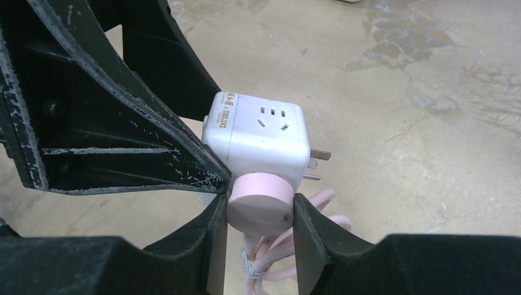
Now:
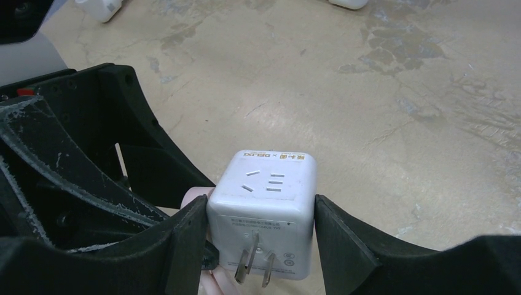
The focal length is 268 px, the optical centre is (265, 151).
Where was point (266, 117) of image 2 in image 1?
hidden
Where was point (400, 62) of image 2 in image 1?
[408, 55]
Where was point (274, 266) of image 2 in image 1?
moved
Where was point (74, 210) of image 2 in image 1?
moved
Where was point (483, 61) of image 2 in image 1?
[494, 46]
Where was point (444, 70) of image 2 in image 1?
[455, 59]
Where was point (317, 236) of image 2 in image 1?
on the gripper
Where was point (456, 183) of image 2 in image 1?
[481, 177]
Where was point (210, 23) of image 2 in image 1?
[202, 28]
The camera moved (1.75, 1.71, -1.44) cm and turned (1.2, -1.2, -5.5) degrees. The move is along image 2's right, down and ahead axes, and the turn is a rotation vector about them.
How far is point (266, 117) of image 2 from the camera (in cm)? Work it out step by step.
Same point in image 1: hidden, so can't triangulate
Depth by eye ~ 31.7 cm
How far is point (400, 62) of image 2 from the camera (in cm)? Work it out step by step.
Same point in image 1: (408, 55)
Lens distortion: small
Corrected for the turn = (408, 55) rotated by (-1.2, 1.2, 5.5) degrees = (423, 75)
Disparity in x = 423 - 400 = 23 px
Pixels from centre = 423 - 265 = 158 px
Depth = (focal length * move right - pixels from centre * move ahead) / disparity = (268 * 1.75 - 158 * (-1.44)) / 23 = (469 - (-227.52)) / 23 = 696.52 / 23 = 30.3 cm
